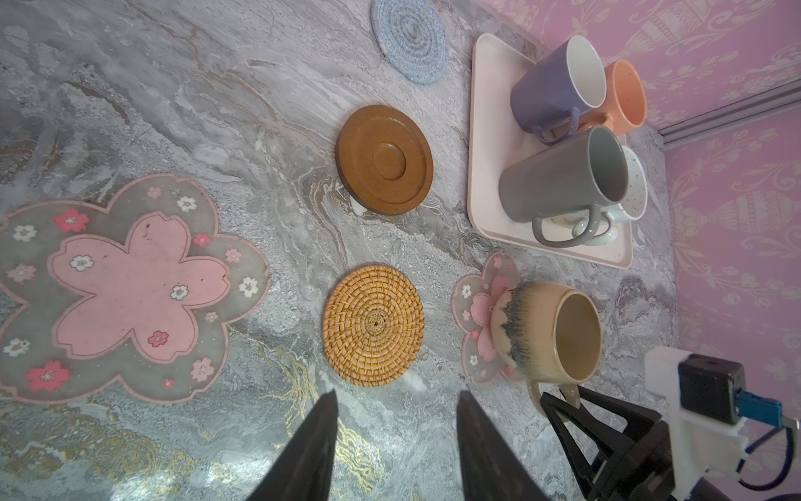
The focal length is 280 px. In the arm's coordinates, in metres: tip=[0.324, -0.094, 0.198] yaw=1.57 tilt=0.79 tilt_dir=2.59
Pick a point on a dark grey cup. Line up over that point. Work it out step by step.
Dark grey cup: at (574, 176)
Going straight down, the gripper lands at: (299, 343)
Error right in the image: about 0.246 m
Error up in the image: about 0.152 m
Image right, in the arm's axes = (cos(yaw), sin(yaw)) = (cos(1.57), sin(1.57)) = (0.001, 1.000)
Image up, in the arm's axes = (-sin(yaw), cos(yaw)) = (-1.000, 0.001)
Move = error right * image right + error up * image up = 0.246 * (0.001, 1.000) + 0.152 * (-1.000, 0.001) = (-0.152, 0.246) m
New position = tip + move = (0.324, -0.094) + (-0.152, 0.246) = (0.172, 0.152) m
Distance to move = sqrt((-0.152)^2 + 0.246^2) = 0.289 m
Lined up before moving (within 0.02 m)? 0.289 >= 0.02, so no
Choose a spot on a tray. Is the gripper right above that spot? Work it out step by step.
Tray: at (502, 145)
Going straight down, the gripper lands at: (299, 343)
Error right in the image: about 0.255 m
Error up in the image: about 0.233 m
Image right, in the arm's axes = (cos(yaw), sin(yaw)) = (cos(1.57), sin(1.57)) = (0.001, 1.000)
Image up, in the arm's axes = (-sin(yaw), cos(yaw)) = (-1.000, 0.001)
Move = error right * image right + error up * image up = 0.255 * (0.001, 1.000) + 0.233 * (-1.000, 0.001) = (-0.233, 0.255) m
New position = tip + move = (0.324, -0.094) + (-0.233, 0.255) = (0.091, 0.161) m
Distance to move = sqrt((-0.233)^2 + 0.255^2) = 0.345 m
Lined up (within 0.02 m)? 0.345 >= 0.02, so no
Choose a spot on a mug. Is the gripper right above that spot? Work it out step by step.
Mug: at (560, 89)
Going straight down, the gripper lands at: (299, 343)
Error right in the image: about 0.278 m
Error up in the image: about 0.273 m
Image right, in the arm's axes = (cos(yaw), sin(yaw)) = (cos(1.57), sin(1.57)) = (0.001, 1.000)
Image up, in the arm's axes = (-sin(yaw), cos(yaw)) = (-1.000, 0.001)
Move = error right * image right + error up * image up = 0.278 * (0.001, 1.000) + 0.273 * (-1.000, 0.001) = (-0.273, 0.278) m
New position = tip + move = (0.324, -0.094) + (-0.273, 0.278) = (0.051, 0.184) m
Distance to move = sqrt((-0.273)^2 + 0.278^2) = 0.390 m
Lined up (within 0.02 m)? 0.390 >= 0.02, so no
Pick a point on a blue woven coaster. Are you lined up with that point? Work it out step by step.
Blue woven coaster: at (407, 25)
Going straight down, the gripper lands at: (299, 343)
Error right in the image: about 0.099 m
Error up in the image: about 0.333 m
Image right, in the arm's axes = (cos(yaw), sin(yaw)) = (cos(1.57), sin(1.57)) = (0.001, 1.000)
Image up, in the arm's axes = (-sin(yaw), cos(yaw)) = (-1.000, 0.001)
Move = error right * image right + error up * image up = 0.099 * (0.001, 1.000) + 0.333 * (-1.000, 0.001) = (-0.333, 0.099) m
New position = tip + move = (0.324, -0.094) + (-0.333, 0.099) = (-0.009, 0.005) m
Distance to move = sqrt((-0.333)^2 + 0.099^2) = 0.347 m
Lined up (within 0.02 m)? 0.347 >= 0.02, so no
